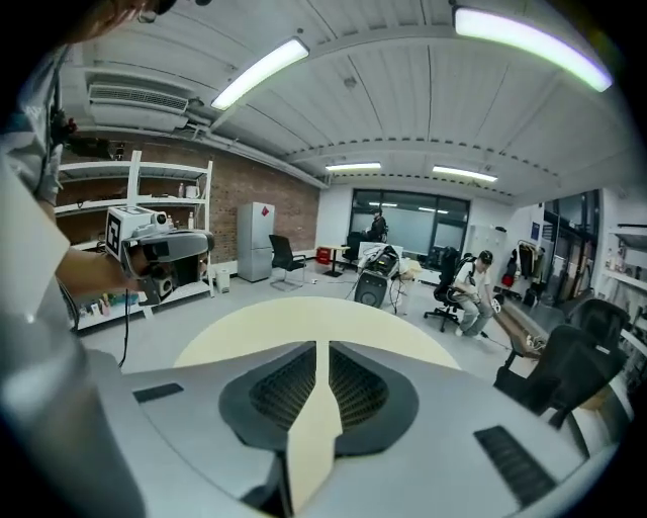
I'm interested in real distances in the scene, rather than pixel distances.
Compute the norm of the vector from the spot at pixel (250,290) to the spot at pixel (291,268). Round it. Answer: Roughly 84 cm in a straight line.
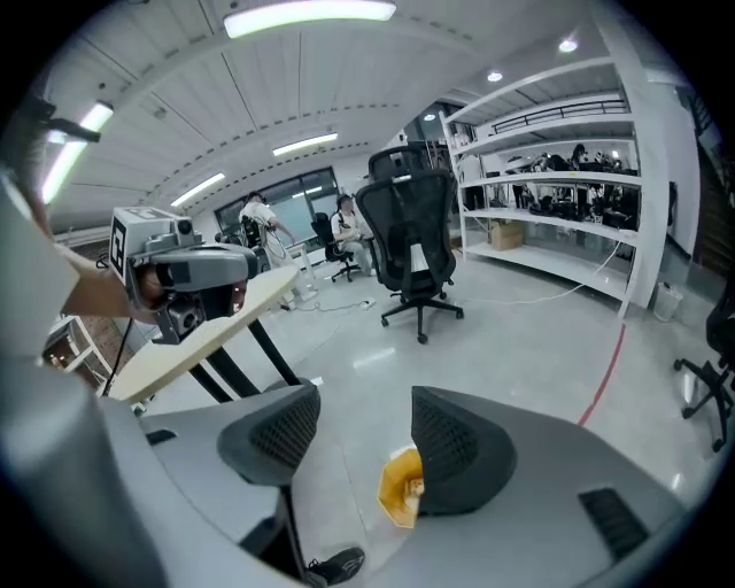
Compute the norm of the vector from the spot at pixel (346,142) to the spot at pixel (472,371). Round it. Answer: Roughly 541 cm in a straight line.
